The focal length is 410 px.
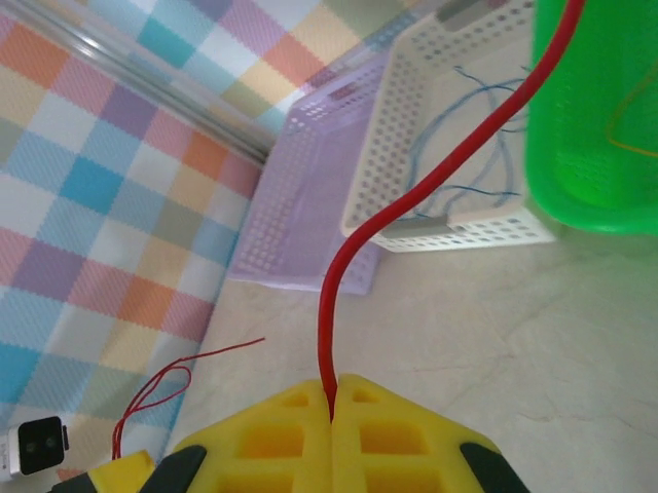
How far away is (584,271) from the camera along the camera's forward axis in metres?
0.320

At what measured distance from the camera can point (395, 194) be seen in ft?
1.655

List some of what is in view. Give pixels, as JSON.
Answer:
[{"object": "single red cable", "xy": [329, 329]}]

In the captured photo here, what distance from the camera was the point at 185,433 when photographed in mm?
714

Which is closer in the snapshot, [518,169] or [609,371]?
[609,371]

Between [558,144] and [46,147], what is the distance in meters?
0.802

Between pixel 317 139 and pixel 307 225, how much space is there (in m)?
0.181

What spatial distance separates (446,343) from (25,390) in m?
0.688

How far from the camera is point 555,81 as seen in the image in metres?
0.304

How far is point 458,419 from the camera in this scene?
351mm

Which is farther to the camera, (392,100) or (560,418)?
(392,100)

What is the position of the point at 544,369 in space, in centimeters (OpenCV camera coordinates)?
(17.3, 9.5, 31.4)

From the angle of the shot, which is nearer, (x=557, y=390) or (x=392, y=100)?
(x=557, y=390)

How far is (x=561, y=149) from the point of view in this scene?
0.947ft

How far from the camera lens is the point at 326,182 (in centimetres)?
68.4

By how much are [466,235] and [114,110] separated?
744 mm

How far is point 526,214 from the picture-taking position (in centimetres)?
30.5

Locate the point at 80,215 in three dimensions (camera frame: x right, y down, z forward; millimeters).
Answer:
(-451, -61, 742)
